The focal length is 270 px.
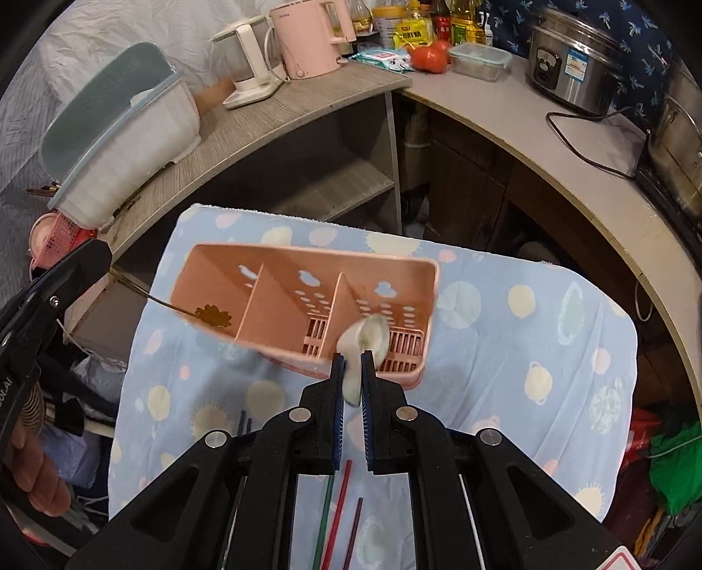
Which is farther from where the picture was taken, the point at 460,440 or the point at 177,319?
the point at 177,319

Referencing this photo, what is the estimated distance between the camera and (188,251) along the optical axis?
37.8cm

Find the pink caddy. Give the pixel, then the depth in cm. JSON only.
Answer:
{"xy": [421, 272], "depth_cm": 15.5}

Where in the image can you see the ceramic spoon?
[367, 347]

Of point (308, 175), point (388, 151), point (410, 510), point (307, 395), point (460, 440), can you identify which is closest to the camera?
point (460, 440)

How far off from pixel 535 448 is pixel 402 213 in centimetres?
95.3

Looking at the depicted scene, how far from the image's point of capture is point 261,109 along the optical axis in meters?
0.471

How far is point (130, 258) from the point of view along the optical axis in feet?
1.504

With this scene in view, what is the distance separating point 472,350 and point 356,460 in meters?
0.158

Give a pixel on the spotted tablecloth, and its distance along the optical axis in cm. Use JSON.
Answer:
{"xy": [527, 351], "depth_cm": 23.4}

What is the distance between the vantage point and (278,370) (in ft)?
0.943

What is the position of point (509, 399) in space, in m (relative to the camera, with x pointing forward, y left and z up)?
(0.223, -0.155, -0.103)

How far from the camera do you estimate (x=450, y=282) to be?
272 mm

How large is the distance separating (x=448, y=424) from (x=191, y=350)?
32.6cm

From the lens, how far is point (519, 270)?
25.7cm

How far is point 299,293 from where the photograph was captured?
0.772ft

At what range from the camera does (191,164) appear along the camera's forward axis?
428mm

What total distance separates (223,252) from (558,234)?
0.586m

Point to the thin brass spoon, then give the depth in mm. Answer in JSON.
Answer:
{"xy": [213, 315], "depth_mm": 221}

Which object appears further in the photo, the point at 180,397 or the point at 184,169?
the point at 184,169

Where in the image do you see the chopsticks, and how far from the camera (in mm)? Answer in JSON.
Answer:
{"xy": [340, 504], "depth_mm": 213}

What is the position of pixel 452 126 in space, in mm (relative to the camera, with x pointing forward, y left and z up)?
(564, -252, 428)
